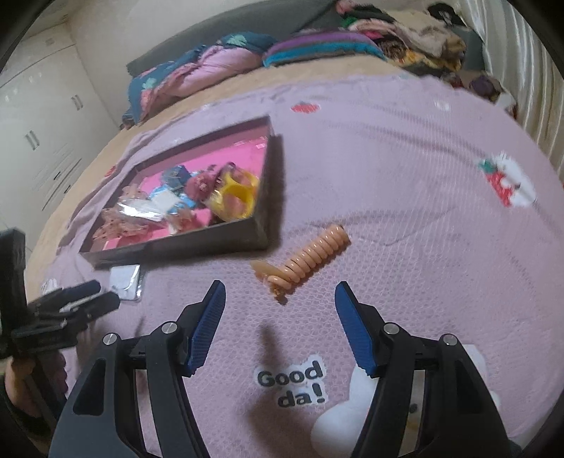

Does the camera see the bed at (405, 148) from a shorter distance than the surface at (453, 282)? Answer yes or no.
No.
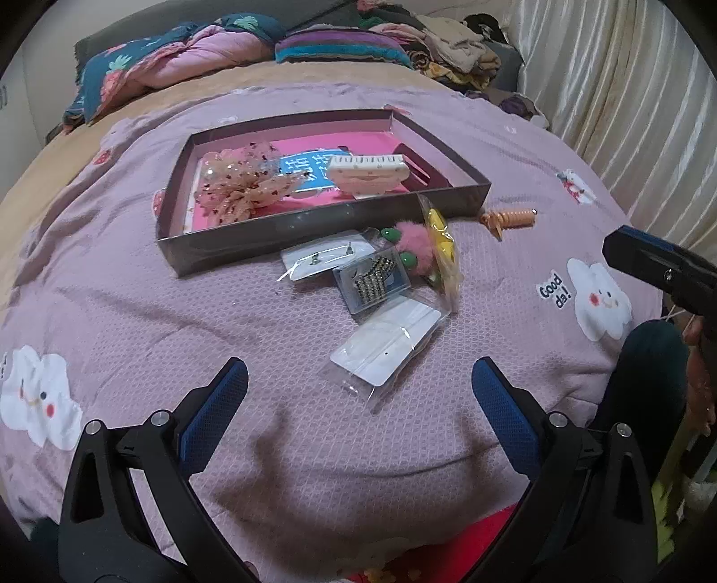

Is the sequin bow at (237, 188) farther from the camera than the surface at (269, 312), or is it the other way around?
The sequin bow at (237, 188).
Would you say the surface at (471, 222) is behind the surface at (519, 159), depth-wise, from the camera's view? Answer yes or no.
No.
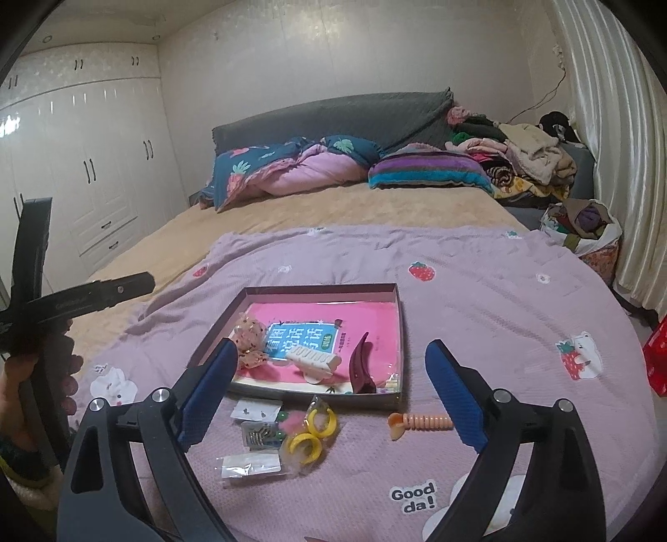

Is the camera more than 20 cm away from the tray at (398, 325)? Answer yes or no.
Yes.
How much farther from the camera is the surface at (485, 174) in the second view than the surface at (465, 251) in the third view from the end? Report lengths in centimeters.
19.5 cm.
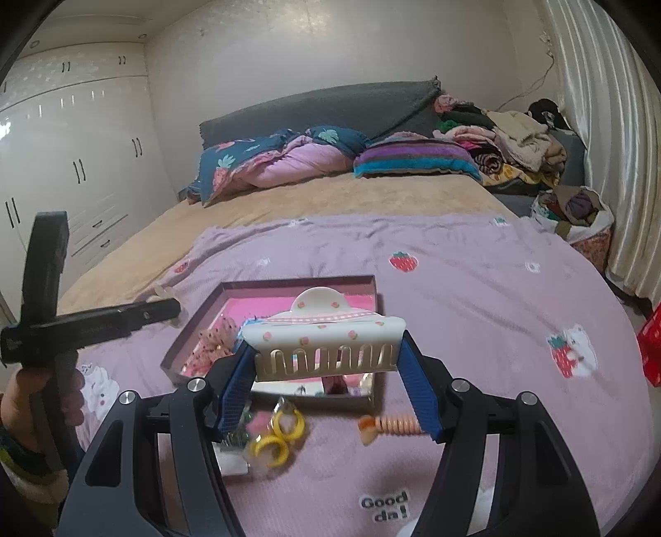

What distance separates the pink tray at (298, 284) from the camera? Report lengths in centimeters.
45.3 cm.
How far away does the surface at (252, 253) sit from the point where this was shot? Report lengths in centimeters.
61.9 cm.
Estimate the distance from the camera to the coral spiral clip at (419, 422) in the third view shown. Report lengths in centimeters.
24.0 cm.
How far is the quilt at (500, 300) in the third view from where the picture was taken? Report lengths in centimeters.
38.3 cm.
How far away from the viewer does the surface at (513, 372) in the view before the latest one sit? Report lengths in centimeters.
26.3 cm.
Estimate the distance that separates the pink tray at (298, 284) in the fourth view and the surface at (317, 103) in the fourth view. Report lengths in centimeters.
191.1 cm.
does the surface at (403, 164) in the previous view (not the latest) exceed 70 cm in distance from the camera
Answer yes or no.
Yes.
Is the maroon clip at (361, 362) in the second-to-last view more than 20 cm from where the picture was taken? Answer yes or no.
Yes.
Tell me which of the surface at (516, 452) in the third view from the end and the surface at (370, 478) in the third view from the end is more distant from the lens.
The surface at (370, 478) in the third view from the end.
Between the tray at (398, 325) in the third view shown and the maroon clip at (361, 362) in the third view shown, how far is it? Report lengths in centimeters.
9.2 cm.
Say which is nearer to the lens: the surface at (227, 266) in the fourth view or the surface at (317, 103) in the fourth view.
The surface at (227, 266) in the fourth view.
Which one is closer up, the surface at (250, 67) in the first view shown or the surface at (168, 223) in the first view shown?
The surface at (168, 223) in the first view shown.
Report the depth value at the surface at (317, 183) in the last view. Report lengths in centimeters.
122.3 cm.
